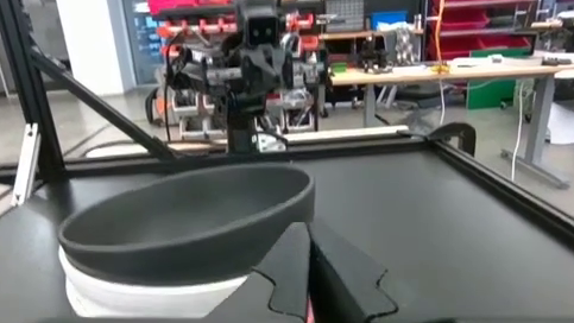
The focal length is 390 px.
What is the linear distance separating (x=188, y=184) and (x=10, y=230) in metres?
0.372

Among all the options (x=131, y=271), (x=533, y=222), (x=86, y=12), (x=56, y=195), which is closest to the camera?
(x=131, y=271)

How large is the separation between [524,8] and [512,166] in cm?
208.7

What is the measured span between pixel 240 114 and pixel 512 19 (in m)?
4.010

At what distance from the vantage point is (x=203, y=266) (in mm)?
160

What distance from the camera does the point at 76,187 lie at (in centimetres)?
63.0

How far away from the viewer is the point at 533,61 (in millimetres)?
2394

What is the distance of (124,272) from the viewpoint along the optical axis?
0.518 ft

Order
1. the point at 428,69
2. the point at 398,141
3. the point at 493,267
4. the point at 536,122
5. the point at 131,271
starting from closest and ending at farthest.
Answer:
the point at 131,271 → the point at 493,267 → the point at 398,141 → the point at 428,69 → the point at 536,122

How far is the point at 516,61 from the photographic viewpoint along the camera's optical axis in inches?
95.90

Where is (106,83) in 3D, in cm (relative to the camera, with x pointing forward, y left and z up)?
(476.8, 230.1, 98.9)

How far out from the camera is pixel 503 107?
3891 mm

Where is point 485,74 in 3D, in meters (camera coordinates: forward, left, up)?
(2.132, -1.070, 0.471)

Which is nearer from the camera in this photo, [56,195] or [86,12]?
[56,195]

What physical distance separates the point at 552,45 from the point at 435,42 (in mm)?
919

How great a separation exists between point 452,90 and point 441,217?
146.39 inches

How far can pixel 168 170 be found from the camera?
0.690m

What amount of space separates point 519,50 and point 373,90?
1880mm

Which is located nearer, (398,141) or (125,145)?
(398,141)

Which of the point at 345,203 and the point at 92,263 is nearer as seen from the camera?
the point at 92,263

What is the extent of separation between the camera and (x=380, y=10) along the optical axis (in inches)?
151.91

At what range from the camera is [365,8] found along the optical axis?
3771 millimetres

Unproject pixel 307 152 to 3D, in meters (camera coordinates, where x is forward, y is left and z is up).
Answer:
(0.719, -0.036, 0.016)
